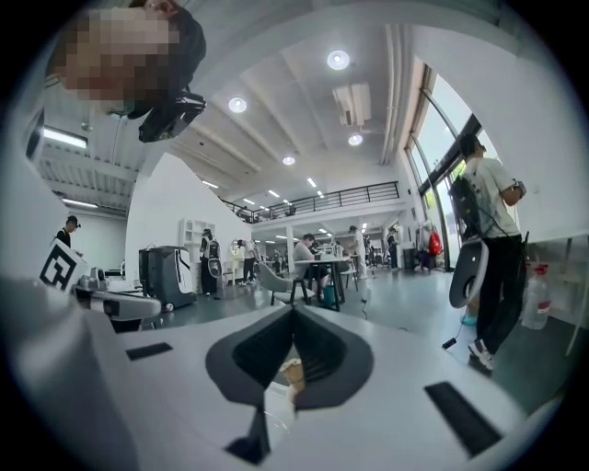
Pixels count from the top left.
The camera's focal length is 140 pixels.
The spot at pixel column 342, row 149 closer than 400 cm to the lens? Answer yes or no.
no
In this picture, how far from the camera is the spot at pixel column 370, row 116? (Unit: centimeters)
349.6 cm
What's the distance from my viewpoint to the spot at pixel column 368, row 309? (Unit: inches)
67.4 in
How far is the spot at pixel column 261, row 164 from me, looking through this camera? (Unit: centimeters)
697.0 cm
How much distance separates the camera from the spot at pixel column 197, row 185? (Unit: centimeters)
344.7 cm
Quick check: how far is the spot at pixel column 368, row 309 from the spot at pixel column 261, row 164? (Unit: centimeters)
775.8 cm
